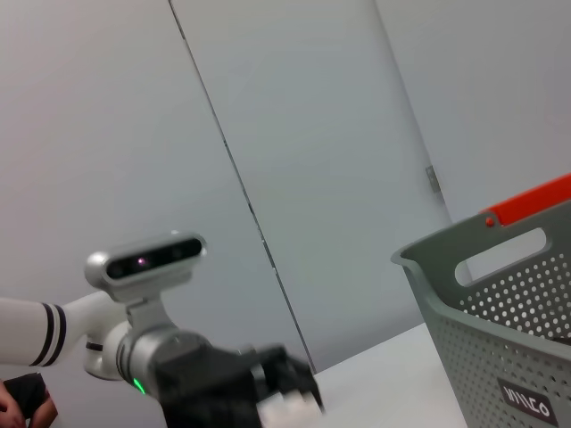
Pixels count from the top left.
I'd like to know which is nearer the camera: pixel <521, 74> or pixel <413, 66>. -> Pixel <521, 74>
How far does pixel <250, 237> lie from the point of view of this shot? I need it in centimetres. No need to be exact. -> 87 cm
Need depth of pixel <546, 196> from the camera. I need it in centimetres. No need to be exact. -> 57 cm
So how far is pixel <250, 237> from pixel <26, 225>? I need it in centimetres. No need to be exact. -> 34 cm
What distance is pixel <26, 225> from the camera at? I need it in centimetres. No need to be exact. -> 84 cm
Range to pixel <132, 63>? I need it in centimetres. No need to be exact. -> 84 cm
